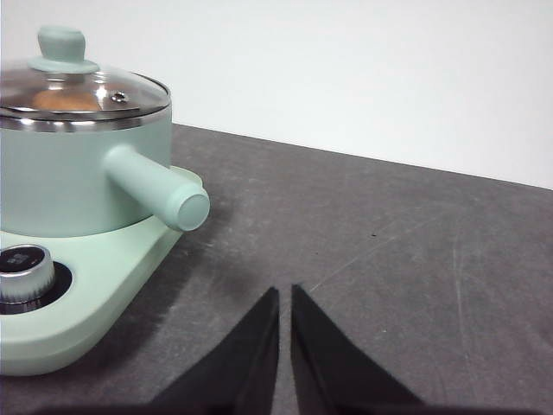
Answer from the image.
measured depth of the steamer @ <78, 178>: 262 mm
the surface at <272, 200> distance to camera: 503 mm
the surface at <447, 240>-the lid @ <83, 90> closer to camera: the lid @ <83, 90>
closer one (the surface at <243, 217>, the surface at <438, 338>): the surface at <438, 338>
the surface at <521, 329> depth: 345 mm
more distant: the surface at <372, 260> or the surface at <466, 386>: the surface at <372, 260>
